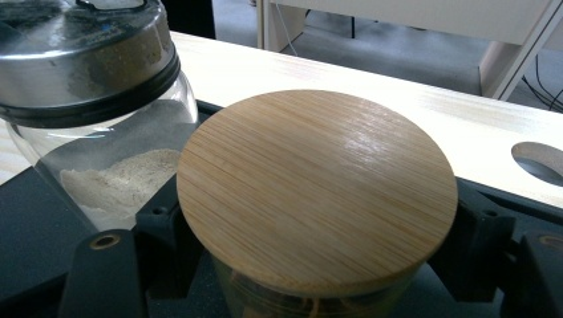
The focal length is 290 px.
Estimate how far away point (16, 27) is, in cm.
7.3
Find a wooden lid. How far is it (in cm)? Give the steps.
Position in the image: (318, 192)
Edge pixels: (181, 204), (457, 204)
Apparent size = 457 − 181 = 276 px
Real size ≈ 5.5 cm
Depth = focal length × real size ÷ apparent size = 290 × 5.5 ÷ 276 = 5.8 cm
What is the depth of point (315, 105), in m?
0.08
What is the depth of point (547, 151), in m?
0.23
